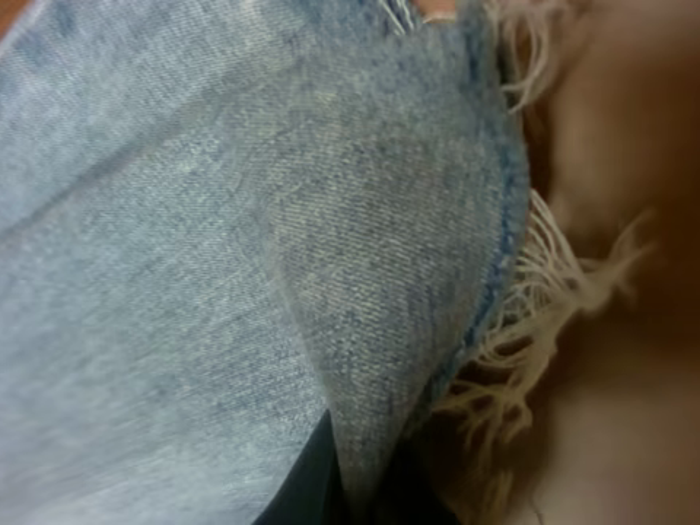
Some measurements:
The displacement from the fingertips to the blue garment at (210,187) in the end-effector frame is 2 inches to the left, 1 inch up and 2 inches forward.
